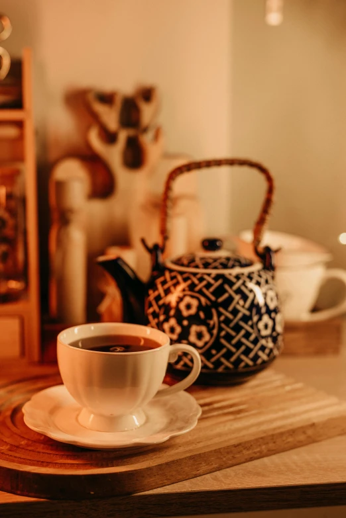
the blue and white teapot - width (mm) ... 193
the white teacup at column 118, row 374 measured width (mm) ... 107
est. length of the teacup foot (mm) ... 53
depth order the white teacup at column 118, row 374 vs the blue and white teapot - farther ... blue and white teapot
